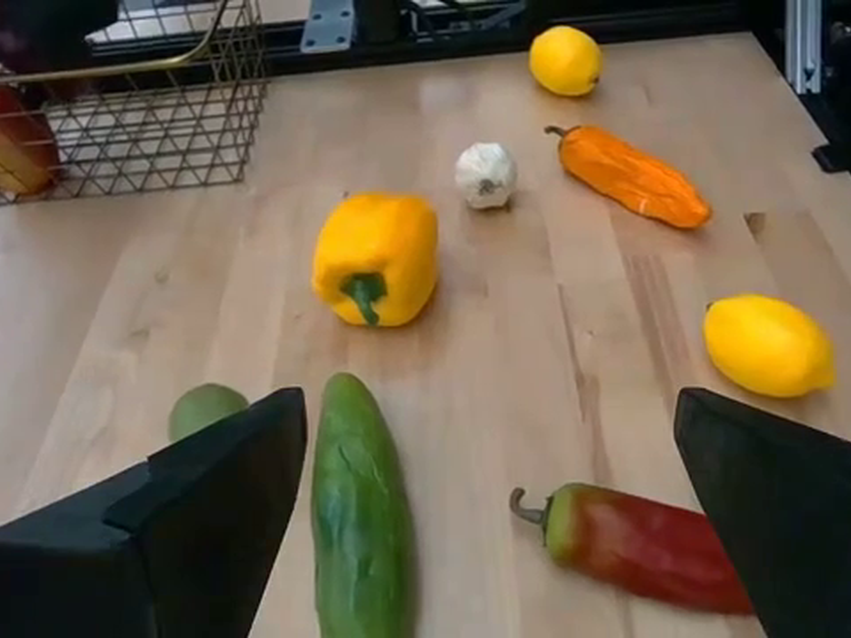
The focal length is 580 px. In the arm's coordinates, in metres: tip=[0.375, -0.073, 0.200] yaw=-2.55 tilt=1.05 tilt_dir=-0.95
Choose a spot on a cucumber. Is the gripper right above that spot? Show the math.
Cucumber: pixel (357, 514)
Where the gripper would land: below the picture
Gap right in the picture ≈ -0.061 m
Gap up in the picture ≈ 0.048 m
Picture right, in the arm's axes = (cos(yaw), sin(yaw)) = (cos(-2.55), sin(-2.55)) = (-0.830, -0.558)
Picture up, in the arm's axes = (-sin(yaw), cos(yaw)) = (0.558, -0.830)
Move = gap right × picture right + gap up × picture up = -0.061 × (-0.830, -0.558) + 0.048 × (0.558, -0.830) = (0.077, -0.006) m
Target = tip + move = (0.375, -0.073) + (0.077, -0.006) = (0.452, -0.079) m
Distance to move = √(0.077² + (-0.006)²) = 0.077 m
Lined up (within 0.02 m)? 0.077 ≥ 0.02, so no
